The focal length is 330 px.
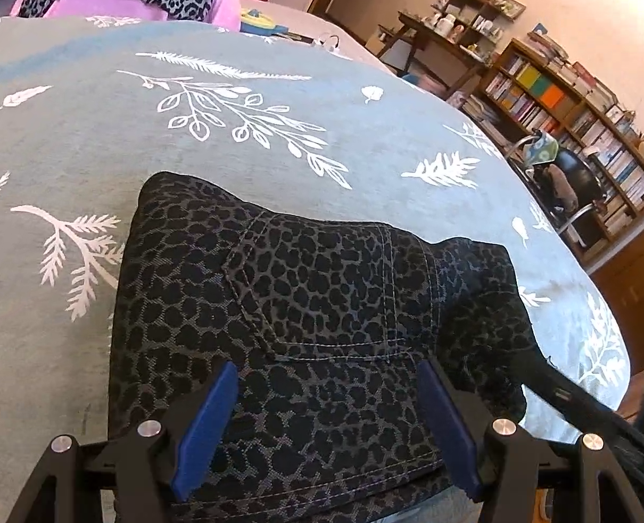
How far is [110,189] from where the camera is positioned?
23.6 centimetres

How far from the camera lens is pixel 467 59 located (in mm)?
2142

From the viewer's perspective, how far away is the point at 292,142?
402 millimetres

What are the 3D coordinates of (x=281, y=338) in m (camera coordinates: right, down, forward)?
(-0.020, 0.037, 0.157)

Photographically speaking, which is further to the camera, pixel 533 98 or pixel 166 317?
pixel 533 98

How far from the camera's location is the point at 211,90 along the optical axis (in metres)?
0.402

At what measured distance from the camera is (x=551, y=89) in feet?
5.634

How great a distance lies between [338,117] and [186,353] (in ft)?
1.533

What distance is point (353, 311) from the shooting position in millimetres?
183

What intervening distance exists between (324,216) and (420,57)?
3.530 meters

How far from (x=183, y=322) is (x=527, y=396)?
12.92 inches

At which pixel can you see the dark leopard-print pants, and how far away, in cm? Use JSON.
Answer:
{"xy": [303, 298], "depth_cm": 17.3}

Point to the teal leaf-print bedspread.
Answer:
[11,298]

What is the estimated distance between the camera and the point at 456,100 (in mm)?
2349

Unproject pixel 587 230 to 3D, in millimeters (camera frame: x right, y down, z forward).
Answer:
(1733, -231, 1629)

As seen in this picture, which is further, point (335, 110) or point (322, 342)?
point (335, 110)

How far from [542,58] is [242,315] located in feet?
8.868

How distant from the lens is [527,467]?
2.10 inches

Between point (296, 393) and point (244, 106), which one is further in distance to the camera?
point (244, 106)
